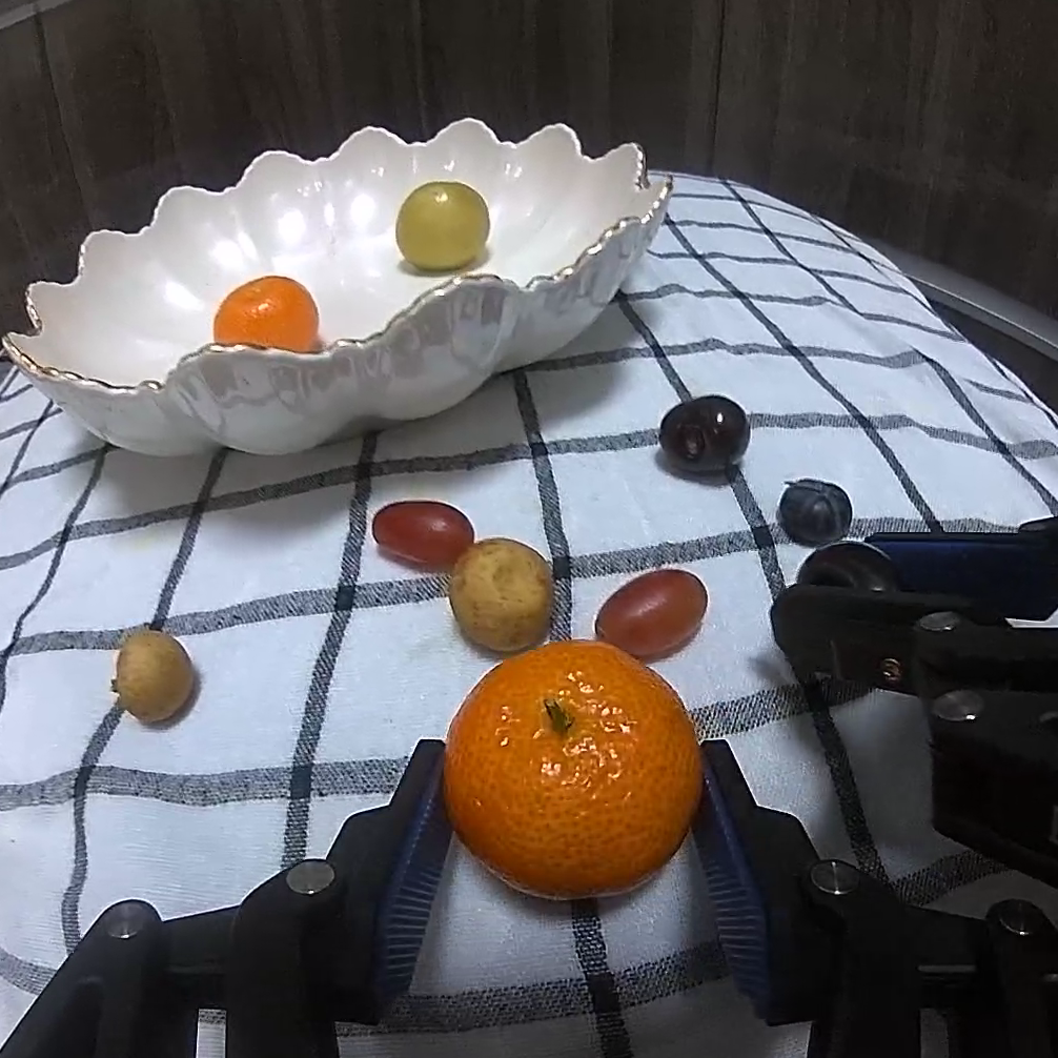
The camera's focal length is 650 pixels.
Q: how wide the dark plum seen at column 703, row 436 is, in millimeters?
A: 28 mm
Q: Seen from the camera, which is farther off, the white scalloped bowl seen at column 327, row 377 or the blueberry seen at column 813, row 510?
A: the blueberry
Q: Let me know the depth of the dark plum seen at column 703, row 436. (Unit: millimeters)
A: 186 mm
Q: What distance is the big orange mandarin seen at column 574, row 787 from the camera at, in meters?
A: 0.094 m
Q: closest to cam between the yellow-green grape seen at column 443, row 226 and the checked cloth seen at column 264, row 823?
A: the checked cloth
